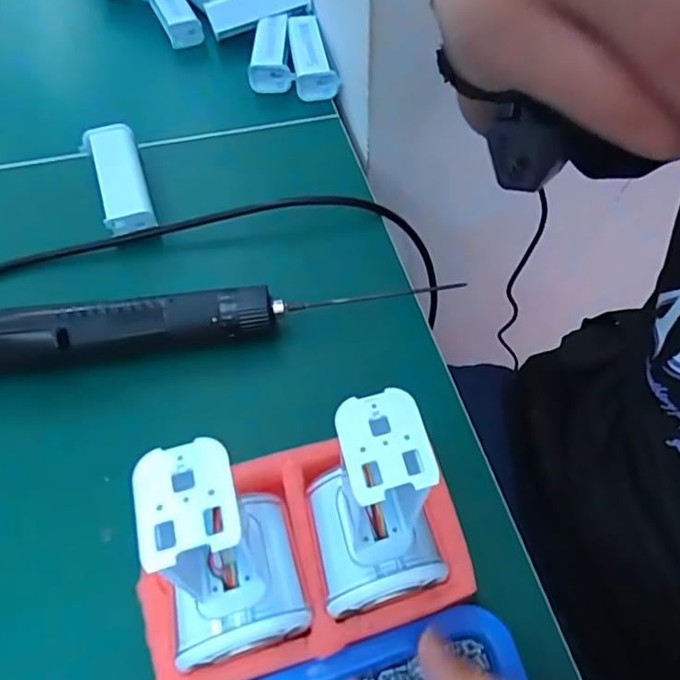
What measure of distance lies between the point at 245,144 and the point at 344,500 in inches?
16.67

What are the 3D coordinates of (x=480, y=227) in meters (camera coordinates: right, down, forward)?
(0.138, -0.111, 0.535)

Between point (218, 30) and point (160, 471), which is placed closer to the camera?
point (160, 471)

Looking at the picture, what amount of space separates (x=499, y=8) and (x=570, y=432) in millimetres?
346

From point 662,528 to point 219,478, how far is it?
298 millimetres

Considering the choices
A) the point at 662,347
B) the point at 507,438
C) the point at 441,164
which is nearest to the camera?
the point at 662,347

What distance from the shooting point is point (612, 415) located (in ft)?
1.256

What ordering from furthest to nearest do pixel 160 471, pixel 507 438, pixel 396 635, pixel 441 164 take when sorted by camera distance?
1. pixel 441 164
2. pixel 507 438
3. pixel 396 635
4. pixel 160 471

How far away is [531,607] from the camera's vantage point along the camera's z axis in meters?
0.347

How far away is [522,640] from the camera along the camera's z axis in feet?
1.108

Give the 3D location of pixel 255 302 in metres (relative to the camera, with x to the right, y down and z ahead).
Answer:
(-0.053, -0.025, 0.366)

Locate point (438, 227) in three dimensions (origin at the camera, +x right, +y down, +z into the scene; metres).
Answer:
(0.096, -0.110, 0.534)

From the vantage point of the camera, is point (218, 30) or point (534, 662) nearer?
point (534, 662)

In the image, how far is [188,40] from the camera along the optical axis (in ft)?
1.868

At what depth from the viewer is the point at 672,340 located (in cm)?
29.8

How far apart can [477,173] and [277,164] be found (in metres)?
0.224

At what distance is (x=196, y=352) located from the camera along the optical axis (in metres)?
0.381

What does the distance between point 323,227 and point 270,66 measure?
179 mm

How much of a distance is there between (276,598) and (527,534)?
0.645 feet

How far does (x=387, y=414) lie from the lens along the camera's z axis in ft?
0.578

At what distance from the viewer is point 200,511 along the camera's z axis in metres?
0.165

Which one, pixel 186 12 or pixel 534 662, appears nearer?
pixel 534 662

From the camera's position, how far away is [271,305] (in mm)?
373
